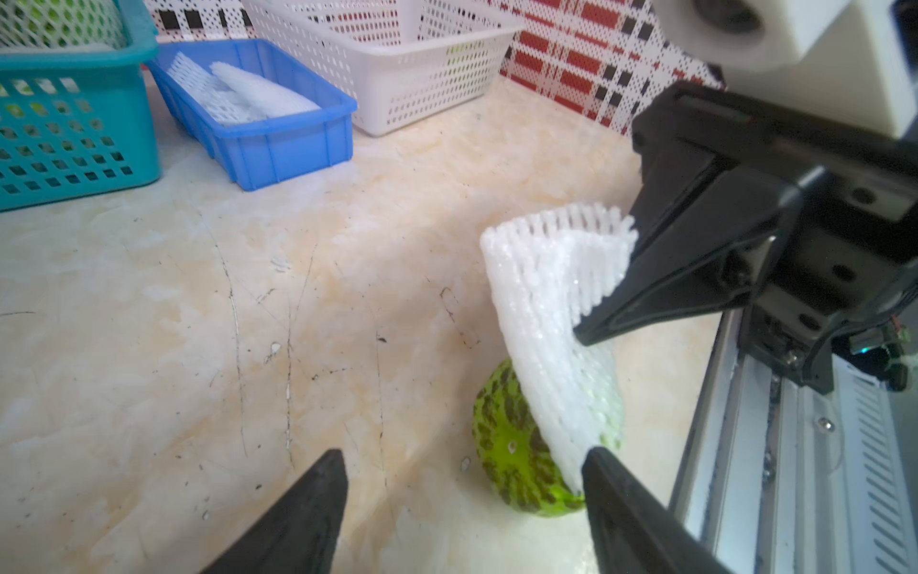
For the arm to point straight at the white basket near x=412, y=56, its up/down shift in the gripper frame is 13.7 centimetres up.
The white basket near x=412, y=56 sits 39.2 centimetres from the gripper's fingertips.
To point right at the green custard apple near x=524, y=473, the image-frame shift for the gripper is down.
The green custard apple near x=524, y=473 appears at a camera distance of 14.6 centimetres.
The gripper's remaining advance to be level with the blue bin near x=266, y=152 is 25.1 centimetres.
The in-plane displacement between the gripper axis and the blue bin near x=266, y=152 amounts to 18.1 centimetres left and 5.5 centimetres up.
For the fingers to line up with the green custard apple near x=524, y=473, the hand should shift 2.7 centimetres right.
